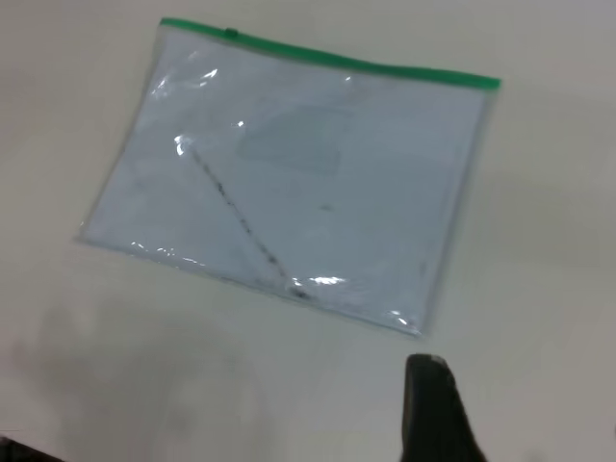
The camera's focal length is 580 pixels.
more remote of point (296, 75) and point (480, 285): point (296, 75)
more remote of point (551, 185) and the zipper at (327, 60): the zipper at (327, 60)
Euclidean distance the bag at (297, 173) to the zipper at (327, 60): 116 millimetres
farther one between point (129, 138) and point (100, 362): point (129, 138)
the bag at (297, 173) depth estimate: 497 millimetres
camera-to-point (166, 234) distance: 500 millimetres
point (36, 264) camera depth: 519 millimetres
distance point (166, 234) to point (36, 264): 123 millimetres
